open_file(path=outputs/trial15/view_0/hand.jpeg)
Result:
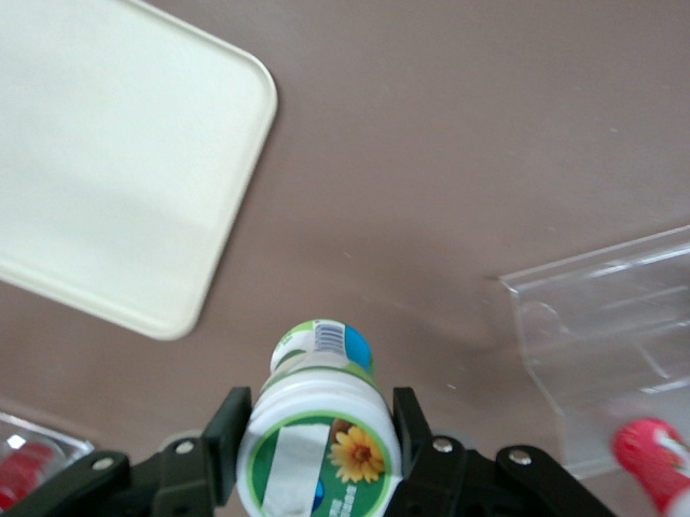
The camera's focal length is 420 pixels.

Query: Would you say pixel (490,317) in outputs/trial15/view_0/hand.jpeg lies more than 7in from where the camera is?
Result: Yes.
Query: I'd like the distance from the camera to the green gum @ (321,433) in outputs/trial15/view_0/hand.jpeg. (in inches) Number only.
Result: 5.1
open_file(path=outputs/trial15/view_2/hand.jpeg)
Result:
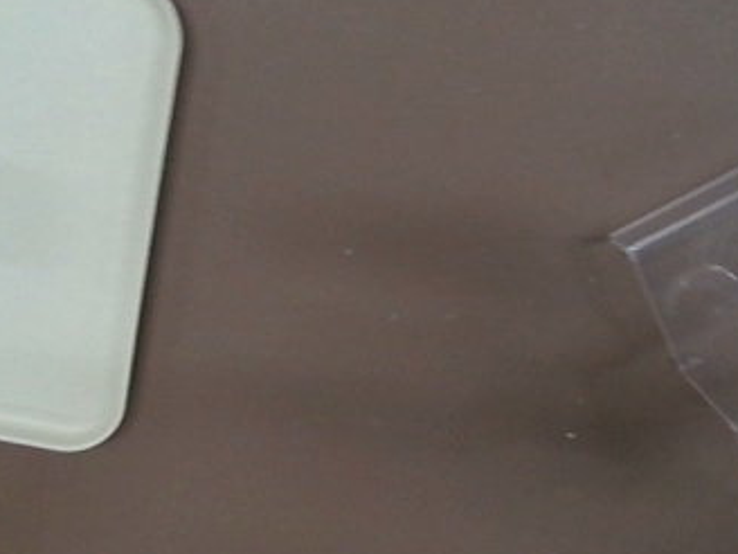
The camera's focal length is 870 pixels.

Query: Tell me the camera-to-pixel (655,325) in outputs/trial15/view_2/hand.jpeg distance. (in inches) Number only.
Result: 19.8
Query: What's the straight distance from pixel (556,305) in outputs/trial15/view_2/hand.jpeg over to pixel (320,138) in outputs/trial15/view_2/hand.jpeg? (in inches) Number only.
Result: 6.4
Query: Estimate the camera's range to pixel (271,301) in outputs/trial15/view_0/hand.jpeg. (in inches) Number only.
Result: 15.6
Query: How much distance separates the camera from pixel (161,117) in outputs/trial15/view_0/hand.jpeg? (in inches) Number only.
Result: 13.6
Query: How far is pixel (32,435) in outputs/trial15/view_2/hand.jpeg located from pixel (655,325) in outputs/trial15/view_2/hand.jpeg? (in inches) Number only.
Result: 14.5
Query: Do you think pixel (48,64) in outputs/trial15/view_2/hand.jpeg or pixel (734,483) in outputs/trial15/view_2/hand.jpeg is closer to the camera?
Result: pixel (48,64) in outputs/trial15/view_2/hand.jpeg
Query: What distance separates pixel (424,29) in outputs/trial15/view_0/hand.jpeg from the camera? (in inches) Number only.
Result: 12.9
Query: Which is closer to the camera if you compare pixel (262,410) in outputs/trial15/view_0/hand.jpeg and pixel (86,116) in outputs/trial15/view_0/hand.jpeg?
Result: pixel (262,410) in outputs/trial15/view_0/hand.jpeg
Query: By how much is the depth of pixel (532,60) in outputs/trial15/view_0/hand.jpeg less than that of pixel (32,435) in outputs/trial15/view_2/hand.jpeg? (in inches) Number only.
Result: 6.4
